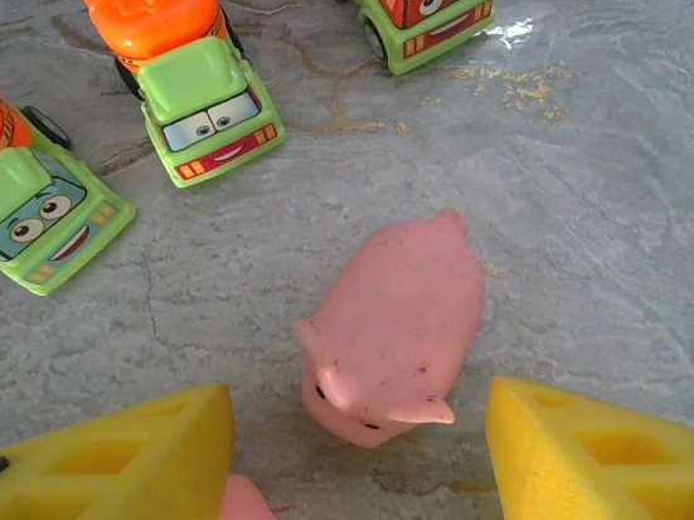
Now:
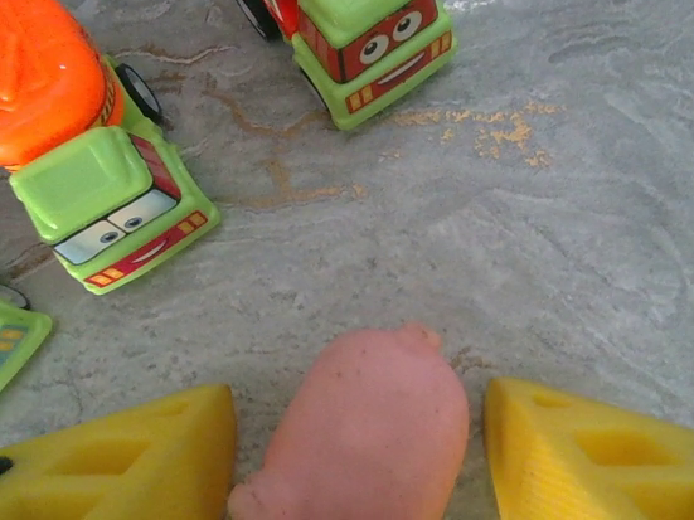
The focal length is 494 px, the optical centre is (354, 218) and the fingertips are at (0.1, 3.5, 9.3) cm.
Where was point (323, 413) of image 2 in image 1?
[370, 271]
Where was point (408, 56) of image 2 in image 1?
[457, 13]
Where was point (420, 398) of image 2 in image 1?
[450, 263]
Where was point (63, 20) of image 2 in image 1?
out of view
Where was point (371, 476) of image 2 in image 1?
[406, 320]
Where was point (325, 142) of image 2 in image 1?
[378, 86]
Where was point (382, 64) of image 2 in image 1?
[436, 17]
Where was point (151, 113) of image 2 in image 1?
[239, 47]
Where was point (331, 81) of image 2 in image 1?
[394, 27]
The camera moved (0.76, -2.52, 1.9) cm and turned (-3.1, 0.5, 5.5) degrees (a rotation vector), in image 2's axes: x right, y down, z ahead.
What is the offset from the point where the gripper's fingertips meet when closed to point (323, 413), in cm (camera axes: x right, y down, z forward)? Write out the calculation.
Match in image 1: (370, 271)
Lens distortion: small
Corrected for the turn = (370, 271) rotated by (3.1, -0.5, -5.5) degrees = (369, 243)
Shift in y = 243 − 413 = -170 px
Pixels from centre = 243 − 218 = 25 px
Depth = (focal length × move down − pixels from centre × move ahead) ÷ shift = (494 × (-2.52) − 25 × 1.9) ÷ (-170) = (-1244.88 − 47.5) ÷ (-170) = -1292.38 ÷ (-170) = 7.6 cm
Right of the camera = (x − centre x) × depth ÷ focal length = (323 − 354) × 7.6 ÷ 494 = -0.5 cm
Down from the camera = (y − centre y) × depth ÷ focal length = (413 − 218) × 7.6 ÷ 494 = 3.0 cm
Offset = (right, down, depth) − fingertips = (-0.5, 3.0, 7.6) − (0.1, 3.5, 9.3) = (-0.6, -0.5, -1.7) cm
Between the fingers? maybe
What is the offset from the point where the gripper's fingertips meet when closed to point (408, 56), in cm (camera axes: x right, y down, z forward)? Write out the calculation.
Match in image 1: (457, 13)
Lens distortion: small
Corrected for the turn = (457, 13) rotated by (3.1, -0.5, -5.5) degrees = (433, -28)
Shift in y = -28 − 56 = -84 px
Pixels from centre = -28 − 218 = -246 px
Depth = (focal length × move down − pixels from centre × move ahead) ÷ shift = (494 × (-2.52) − (-246) × 1.9) ÷ (-84) = (-1244.88 − (-467.4)) ÷ (-84) = -777.48 ÷ (-84) = 9.3 cm
Right of the camera = (x − centre x) × depth ÷ focal length = (408 − 354) × 9.3 ÷ 494 = 1.0 cm
Down from the camera = (y − centre y) × depth ÷ focal length = (56 − 218) × 9.3 ÷ 494 = -3.0 cm
Offset = (right, down, depth) − fingertips = (1.0, -3.0, 9.3) − (0.1, 3.5, 9.3) = (0.9, -6.5, 0.0) cm
Between the fingers? no
